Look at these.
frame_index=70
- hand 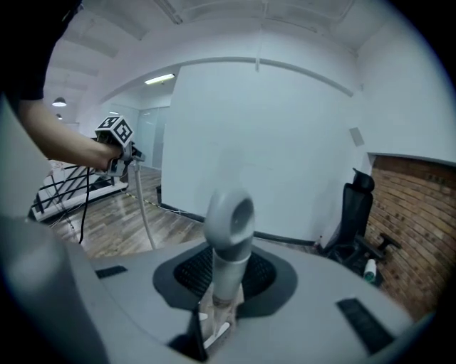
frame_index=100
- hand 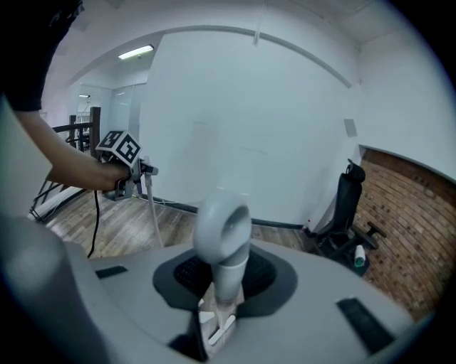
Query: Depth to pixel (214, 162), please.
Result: approximately 1.059 m
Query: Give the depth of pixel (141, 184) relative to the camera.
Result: approximately 1.193 m
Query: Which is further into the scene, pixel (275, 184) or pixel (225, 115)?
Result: pixel (275, 184)
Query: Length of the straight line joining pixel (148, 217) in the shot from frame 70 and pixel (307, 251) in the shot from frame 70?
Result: approximately 2.180 m
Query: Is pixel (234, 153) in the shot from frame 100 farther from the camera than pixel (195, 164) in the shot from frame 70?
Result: no
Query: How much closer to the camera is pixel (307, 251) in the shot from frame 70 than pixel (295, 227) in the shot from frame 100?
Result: 0.267 m
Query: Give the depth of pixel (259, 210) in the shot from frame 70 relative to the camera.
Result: approximately 1.218 m
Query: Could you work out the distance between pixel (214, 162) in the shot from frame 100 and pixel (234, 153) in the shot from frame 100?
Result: approximately 0.209 m
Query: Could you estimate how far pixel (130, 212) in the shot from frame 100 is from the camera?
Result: approximately 1.000 m
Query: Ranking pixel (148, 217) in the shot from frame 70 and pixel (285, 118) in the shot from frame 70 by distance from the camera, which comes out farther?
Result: pixel (148, 217) in the shot from frame 70
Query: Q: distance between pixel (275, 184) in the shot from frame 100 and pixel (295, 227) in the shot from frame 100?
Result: approximately 0.828 m
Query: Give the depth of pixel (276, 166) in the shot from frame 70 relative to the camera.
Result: approximately 1.077 m
